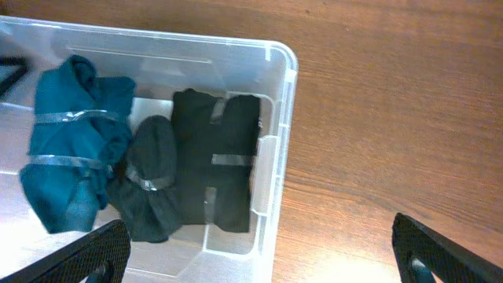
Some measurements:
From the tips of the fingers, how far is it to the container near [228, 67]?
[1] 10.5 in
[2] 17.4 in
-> 1
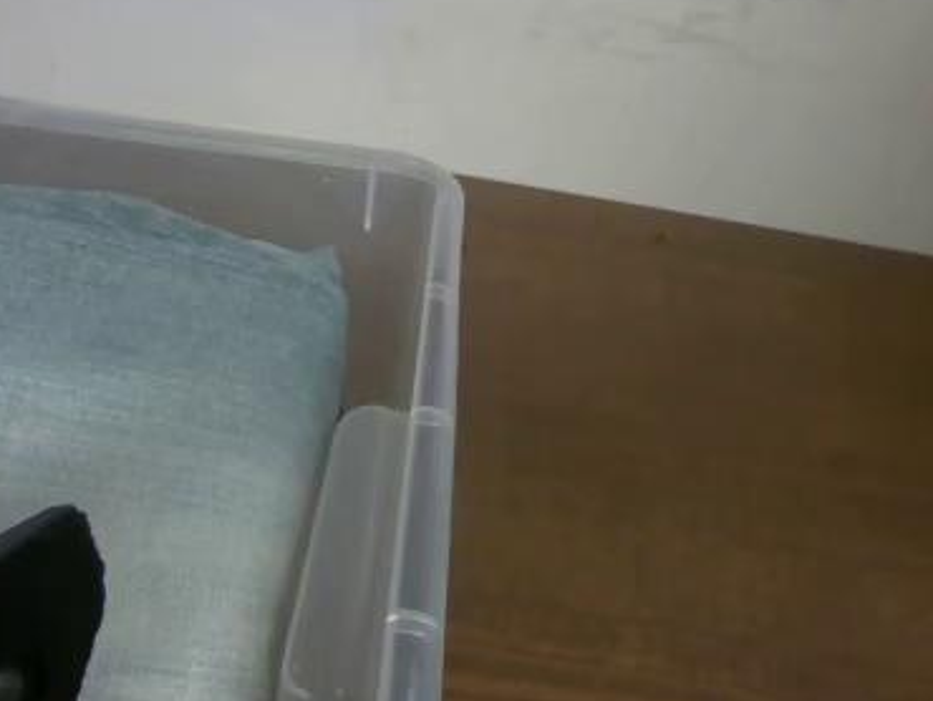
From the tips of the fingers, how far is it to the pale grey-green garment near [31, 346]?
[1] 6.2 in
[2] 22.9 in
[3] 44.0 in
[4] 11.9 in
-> 1
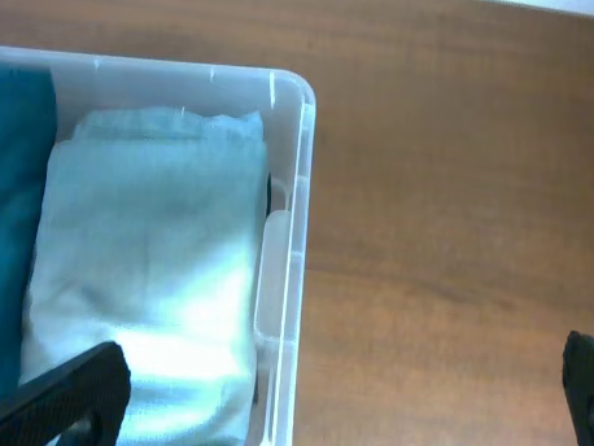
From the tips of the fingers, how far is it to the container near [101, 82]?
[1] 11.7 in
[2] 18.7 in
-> 1
